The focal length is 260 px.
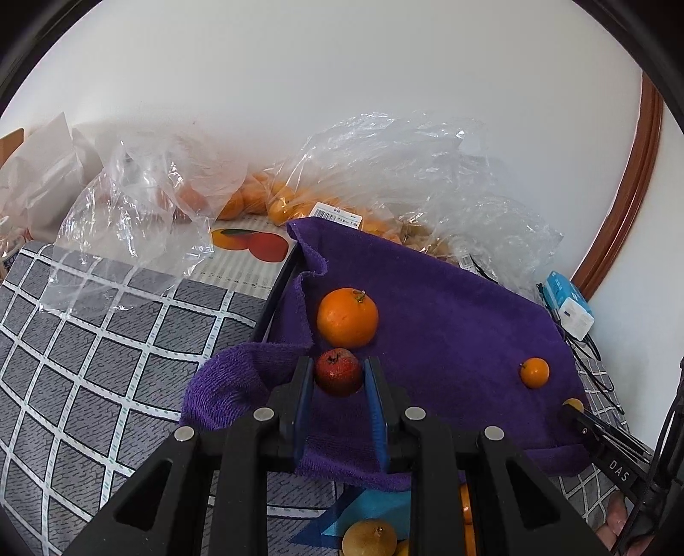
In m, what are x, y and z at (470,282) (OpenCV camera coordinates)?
(0.149, -0.016, 0.269)

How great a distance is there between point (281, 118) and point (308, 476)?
39.1 cm

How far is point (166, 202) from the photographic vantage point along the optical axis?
186mm

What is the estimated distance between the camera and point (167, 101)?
9.91 inches

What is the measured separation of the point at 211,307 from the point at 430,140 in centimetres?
28.2

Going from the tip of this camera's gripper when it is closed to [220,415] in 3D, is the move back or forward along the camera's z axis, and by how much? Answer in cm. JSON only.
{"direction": "back", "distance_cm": 3.7}

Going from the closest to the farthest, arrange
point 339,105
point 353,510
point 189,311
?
1. point 353,510
2. point 189,311
3. point 339,105

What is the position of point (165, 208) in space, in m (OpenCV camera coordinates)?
(-0.151, -0.077, 0.184)

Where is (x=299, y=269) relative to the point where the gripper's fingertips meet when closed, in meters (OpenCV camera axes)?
(-0.029, -0.055, 0.062)

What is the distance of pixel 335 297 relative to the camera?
6.74 inches

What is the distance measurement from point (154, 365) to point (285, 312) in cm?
9.3

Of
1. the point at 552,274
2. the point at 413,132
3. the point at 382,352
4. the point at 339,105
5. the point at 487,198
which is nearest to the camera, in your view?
the point at 382,352

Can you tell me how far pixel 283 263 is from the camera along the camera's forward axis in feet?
0.800

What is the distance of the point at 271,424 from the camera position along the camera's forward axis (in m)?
0.073

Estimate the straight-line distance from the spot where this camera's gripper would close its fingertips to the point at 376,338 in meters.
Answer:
0.074

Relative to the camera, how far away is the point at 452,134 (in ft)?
0.732

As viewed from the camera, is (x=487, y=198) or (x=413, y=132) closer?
(x=413, y=132)

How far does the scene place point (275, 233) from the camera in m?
0.282

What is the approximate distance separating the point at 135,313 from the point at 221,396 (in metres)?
0.108

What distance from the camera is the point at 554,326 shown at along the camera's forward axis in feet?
0.841

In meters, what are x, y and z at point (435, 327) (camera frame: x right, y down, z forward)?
(0.090, 0.029, 0.229)

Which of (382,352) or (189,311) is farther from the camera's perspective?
(382,352)

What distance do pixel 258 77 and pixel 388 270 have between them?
317 millimetres

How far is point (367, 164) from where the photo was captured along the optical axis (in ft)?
0.989

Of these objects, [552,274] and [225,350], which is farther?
[552,274]

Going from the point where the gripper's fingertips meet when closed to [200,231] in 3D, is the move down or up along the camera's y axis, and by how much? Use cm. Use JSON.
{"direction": "up", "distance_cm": 8.0}

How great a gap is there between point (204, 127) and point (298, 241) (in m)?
0.274
